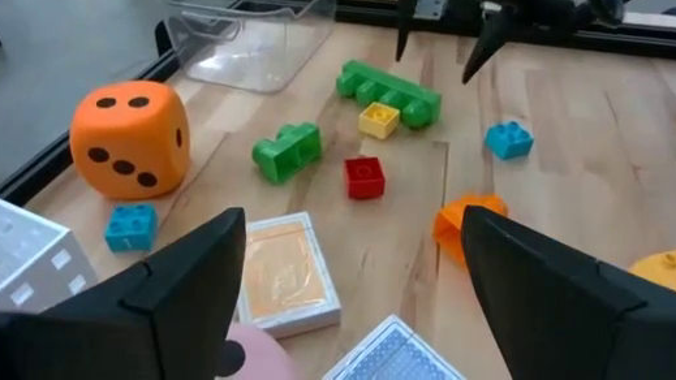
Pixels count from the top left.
(1) In the camera image, does the orange die at (128, 132) fail to be on the gripper's left?
Solution: No.
(2) In a mirrored copy of this image, which would be further right, the green brick at (365, 82) or the orange die at (128, 132)?
Solution: The orange die.
